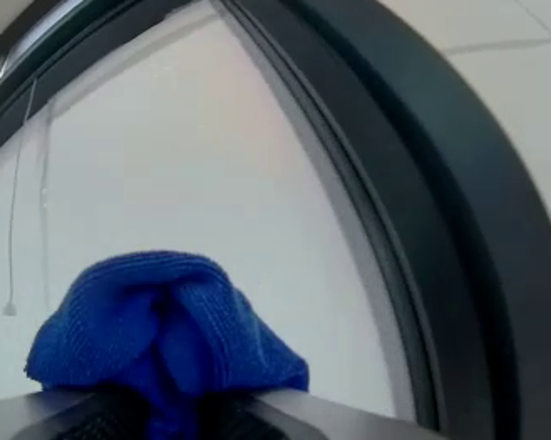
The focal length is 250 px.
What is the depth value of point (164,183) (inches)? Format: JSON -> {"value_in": 10.8}
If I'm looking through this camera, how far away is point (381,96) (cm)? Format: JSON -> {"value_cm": 16.9}
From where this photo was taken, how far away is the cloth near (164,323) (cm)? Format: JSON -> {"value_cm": 7.8}
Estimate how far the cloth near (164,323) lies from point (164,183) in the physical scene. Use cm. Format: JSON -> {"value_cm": 23.2}
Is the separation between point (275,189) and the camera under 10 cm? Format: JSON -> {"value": false}
